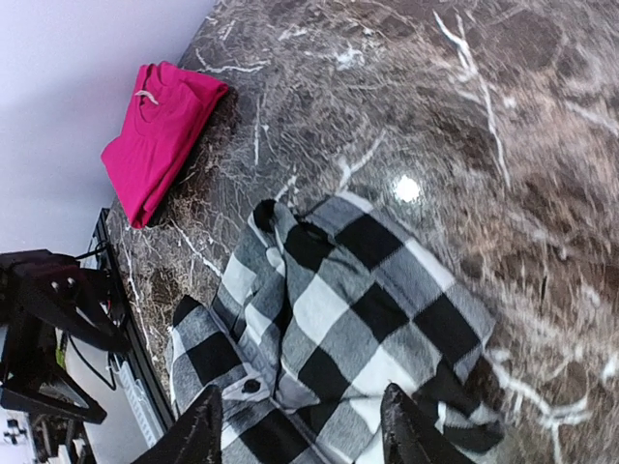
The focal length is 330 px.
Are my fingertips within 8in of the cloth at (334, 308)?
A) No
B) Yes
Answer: B
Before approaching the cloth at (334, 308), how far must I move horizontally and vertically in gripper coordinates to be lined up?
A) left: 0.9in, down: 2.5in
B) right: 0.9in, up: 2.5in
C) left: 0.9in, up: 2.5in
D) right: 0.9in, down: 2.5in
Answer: D
